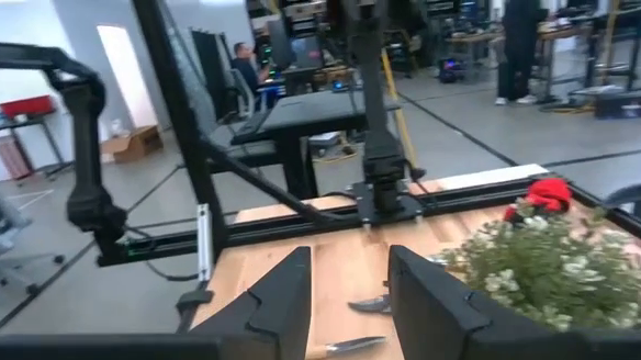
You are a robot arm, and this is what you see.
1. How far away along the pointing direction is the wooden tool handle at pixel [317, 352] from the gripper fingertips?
26.3 centimetres
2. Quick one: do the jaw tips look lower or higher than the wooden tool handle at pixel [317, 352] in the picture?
higher
